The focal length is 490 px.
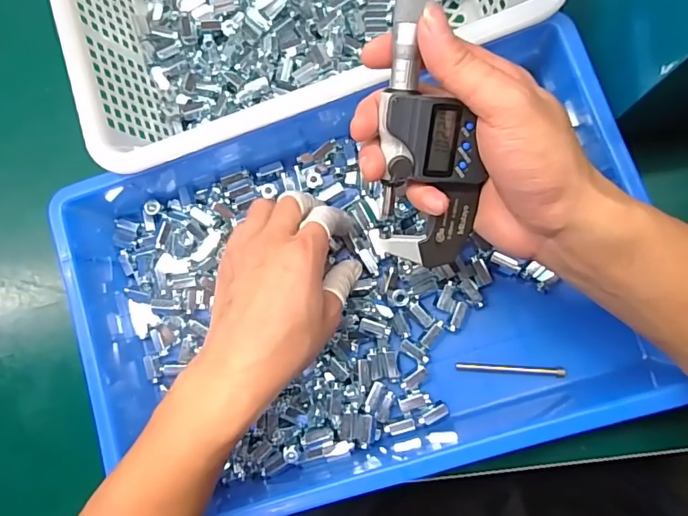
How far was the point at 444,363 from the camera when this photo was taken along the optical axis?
0.354 metres

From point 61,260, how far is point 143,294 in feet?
0.199

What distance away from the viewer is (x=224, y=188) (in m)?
0.364

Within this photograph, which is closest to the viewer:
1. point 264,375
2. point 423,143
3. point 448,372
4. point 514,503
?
point 423,143

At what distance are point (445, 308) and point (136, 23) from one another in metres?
0.336

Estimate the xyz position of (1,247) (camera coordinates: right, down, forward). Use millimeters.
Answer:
(-288, -9, 402)

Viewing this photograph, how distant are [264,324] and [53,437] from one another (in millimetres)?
243

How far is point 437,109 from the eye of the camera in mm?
237

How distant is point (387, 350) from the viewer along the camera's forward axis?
0.353m

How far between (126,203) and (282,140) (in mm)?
135

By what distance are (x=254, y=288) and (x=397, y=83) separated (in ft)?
0.446

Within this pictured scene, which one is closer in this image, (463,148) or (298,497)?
(463,148)

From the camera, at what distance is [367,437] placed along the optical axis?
0.336m

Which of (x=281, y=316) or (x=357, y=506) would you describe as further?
(x=357, y=506)

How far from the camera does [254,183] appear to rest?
37.6 cm

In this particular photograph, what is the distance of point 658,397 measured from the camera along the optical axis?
0.929ft

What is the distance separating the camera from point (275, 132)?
0.364 metres

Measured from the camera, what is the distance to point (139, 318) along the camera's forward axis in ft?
1.211

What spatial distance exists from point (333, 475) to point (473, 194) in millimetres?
205

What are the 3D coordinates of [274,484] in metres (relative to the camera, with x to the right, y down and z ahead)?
(-0.048, 0.154, 0.340)

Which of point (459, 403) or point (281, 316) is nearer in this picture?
point (281, 316)

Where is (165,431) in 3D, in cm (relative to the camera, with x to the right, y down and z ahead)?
(-9.7, 9.3, 26.5)

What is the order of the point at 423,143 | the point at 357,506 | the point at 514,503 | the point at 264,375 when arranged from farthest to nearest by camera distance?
the point at 357,506
the point at 514,503
the point at 264,375
the point at 423,143
